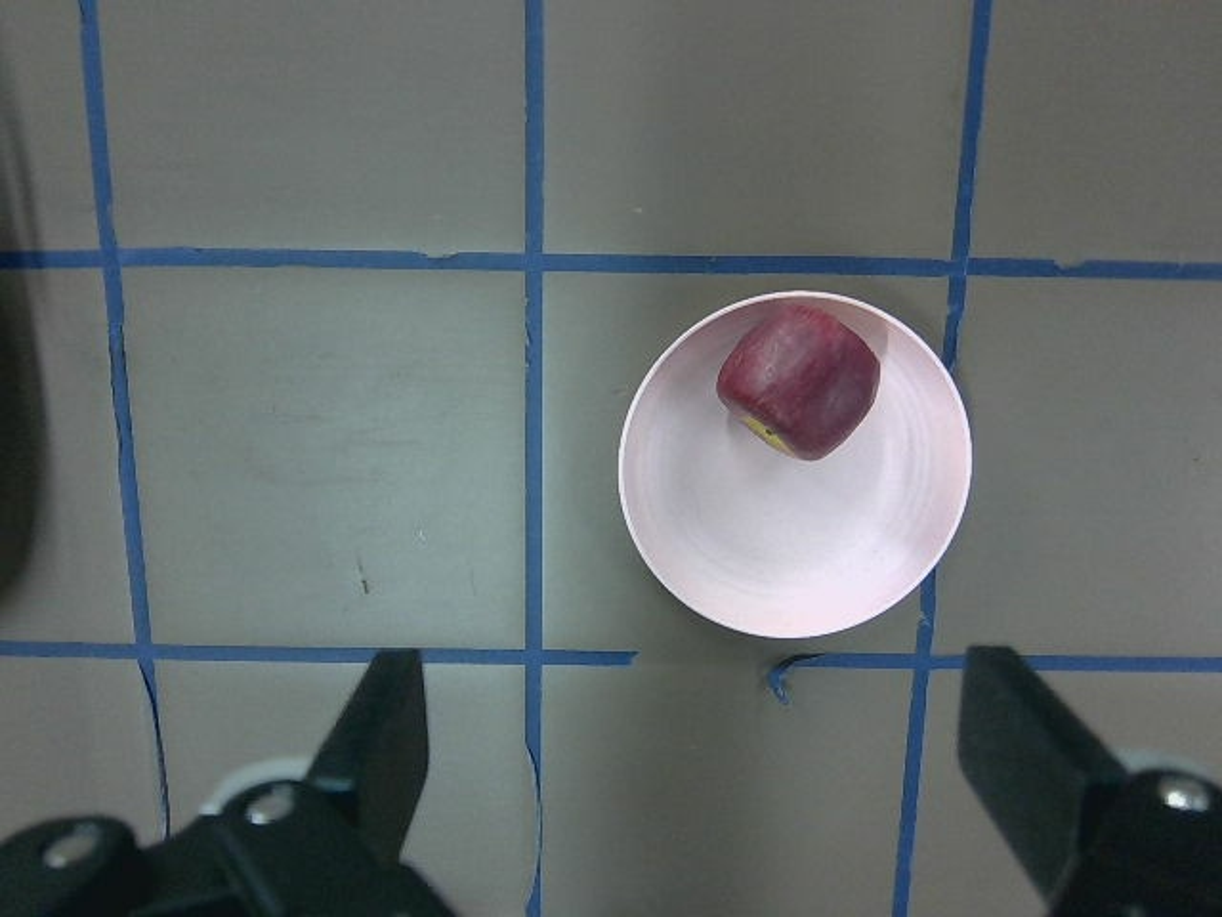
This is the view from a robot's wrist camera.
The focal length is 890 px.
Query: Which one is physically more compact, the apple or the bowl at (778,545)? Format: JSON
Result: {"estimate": "apple"}
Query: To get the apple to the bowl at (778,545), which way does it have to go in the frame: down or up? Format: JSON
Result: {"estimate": "down"}
